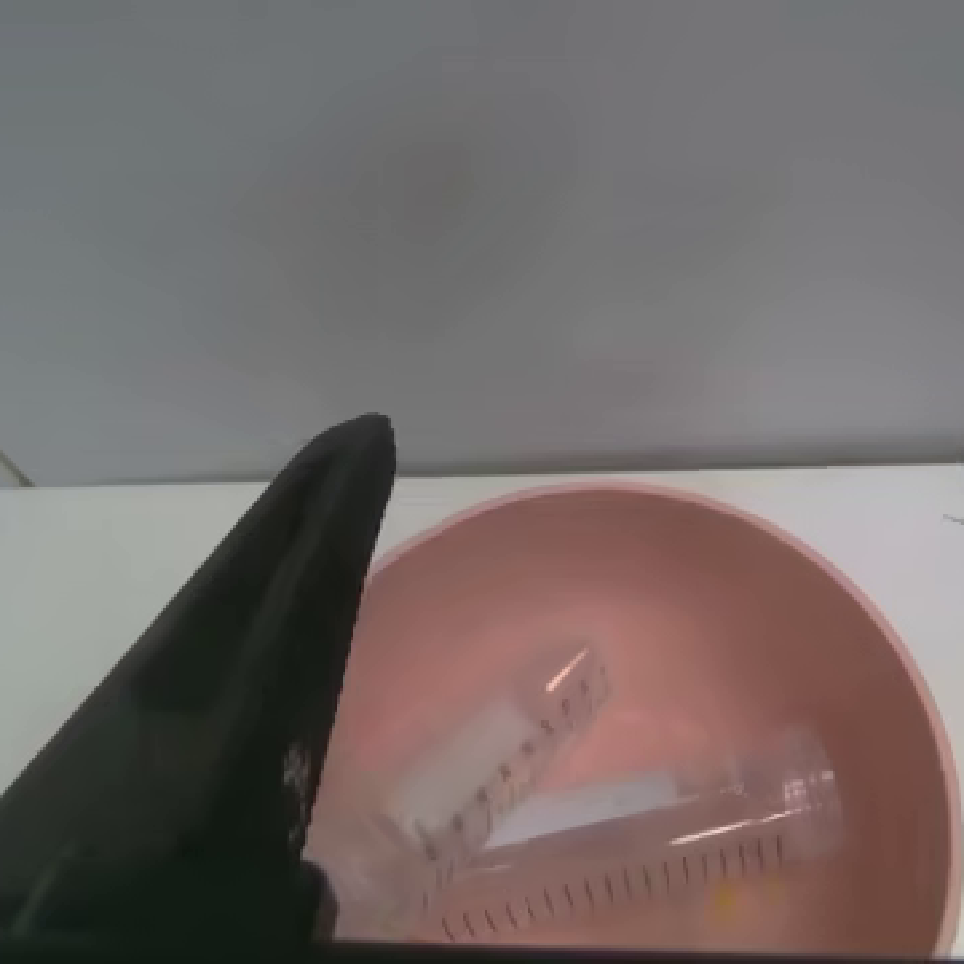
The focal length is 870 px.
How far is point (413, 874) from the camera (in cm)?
21.2
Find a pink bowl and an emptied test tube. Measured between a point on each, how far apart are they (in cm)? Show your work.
Pink bowl: at (748, 641), depth ≈ 23.9 cm
Emptied test tube: at (617, 844), depth ≈ 23.6 cm
Gap in the image plane ≈ 6.6 cm
Depth gap = 23.9 − 23.6 = 0.3 cm
Straight-line distance = √(gap in the image plane² + depth gap²) = √(6.6² + 0.3²) = 6.6 cm
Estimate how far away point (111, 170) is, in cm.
21.8
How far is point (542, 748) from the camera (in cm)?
24.6
